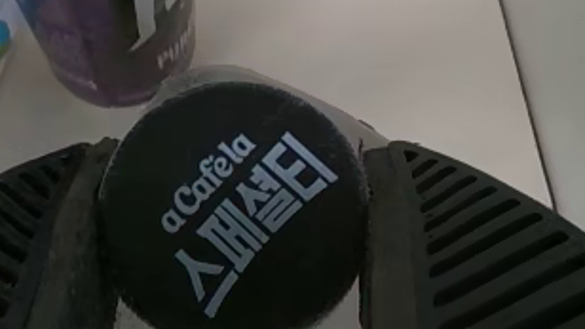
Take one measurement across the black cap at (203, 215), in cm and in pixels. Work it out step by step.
Real span ~ 3.6 cm
Edge pixels: (103, 215), (365, 215)
Apparent span = 365 - 103 = 262 px
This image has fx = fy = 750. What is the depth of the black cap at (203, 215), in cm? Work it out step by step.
Distance = focal length * real span / apparent span = 750 * 3.6 / 262 = 10.3 cm
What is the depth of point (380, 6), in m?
0.310
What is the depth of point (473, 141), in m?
0.295
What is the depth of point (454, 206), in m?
0.100
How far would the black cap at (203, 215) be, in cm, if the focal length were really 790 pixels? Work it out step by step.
Distance = focal length * real span / apparent span = 790 * 3.6 / 262 = 10.9 cm
